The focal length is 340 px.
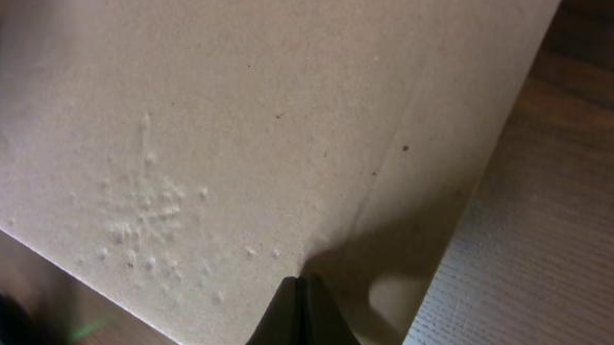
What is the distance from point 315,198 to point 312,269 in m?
0.02

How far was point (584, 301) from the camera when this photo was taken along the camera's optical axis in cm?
16.7

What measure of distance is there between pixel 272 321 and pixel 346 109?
6.6 cm

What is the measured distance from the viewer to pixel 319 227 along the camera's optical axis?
10.6cm

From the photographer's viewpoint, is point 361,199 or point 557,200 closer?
point 361,199

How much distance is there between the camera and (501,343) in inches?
7.21

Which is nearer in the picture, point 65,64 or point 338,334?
point 338,334

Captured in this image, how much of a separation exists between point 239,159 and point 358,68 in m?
0.05

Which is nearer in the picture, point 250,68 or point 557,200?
point 250,68

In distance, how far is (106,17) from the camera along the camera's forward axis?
0.13 meters

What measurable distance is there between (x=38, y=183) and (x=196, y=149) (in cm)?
7.2

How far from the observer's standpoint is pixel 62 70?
0.13 m

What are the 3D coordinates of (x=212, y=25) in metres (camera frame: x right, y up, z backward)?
(-0.034, 0.052, -0.120)

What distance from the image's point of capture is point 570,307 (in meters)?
0.17

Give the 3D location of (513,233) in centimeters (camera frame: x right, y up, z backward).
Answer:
(10.9, -3.2, -17.8)

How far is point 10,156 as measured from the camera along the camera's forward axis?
5.35 inches

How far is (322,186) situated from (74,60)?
4.38 inches

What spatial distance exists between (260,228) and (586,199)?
0.523 ft

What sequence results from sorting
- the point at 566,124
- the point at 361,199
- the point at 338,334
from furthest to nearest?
the point at 566,124, the point at 361,199, the point at 338,334

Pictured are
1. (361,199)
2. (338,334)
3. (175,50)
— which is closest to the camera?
(338,334)

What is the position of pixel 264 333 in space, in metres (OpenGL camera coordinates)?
(-0.008, -0.030, -0.062)

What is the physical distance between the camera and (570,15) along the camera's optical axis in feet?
0.53

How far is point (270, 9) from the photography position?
0.12 meters
